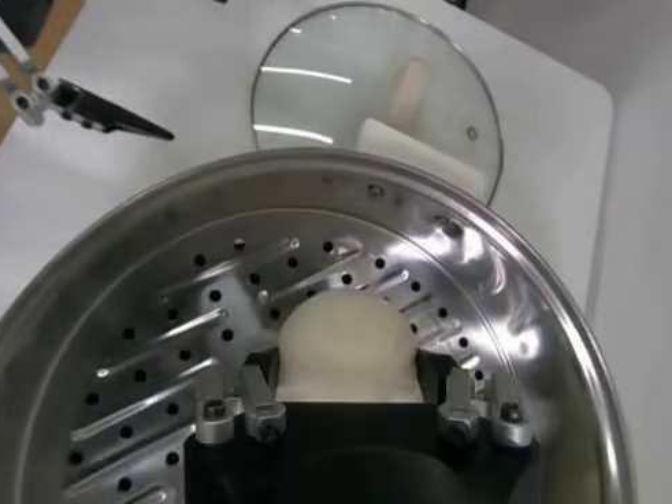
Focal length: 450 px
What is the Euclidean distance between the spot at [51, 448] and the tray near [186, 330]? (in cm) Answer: 8.2 cm
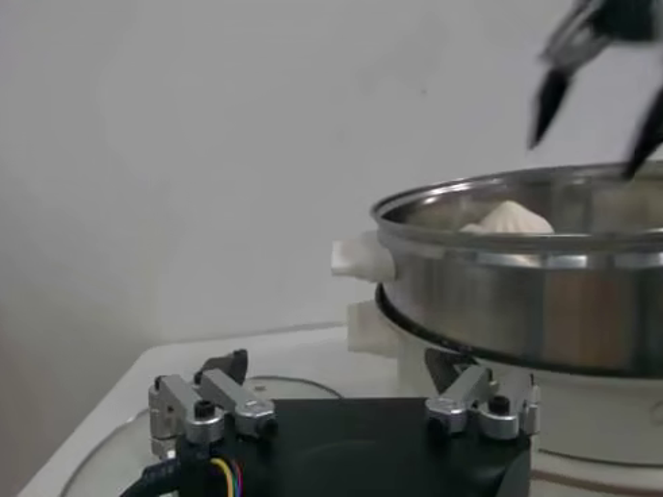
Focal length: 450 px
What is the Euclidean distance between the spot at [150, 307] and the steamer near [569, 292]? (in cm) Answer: 63.1 cm
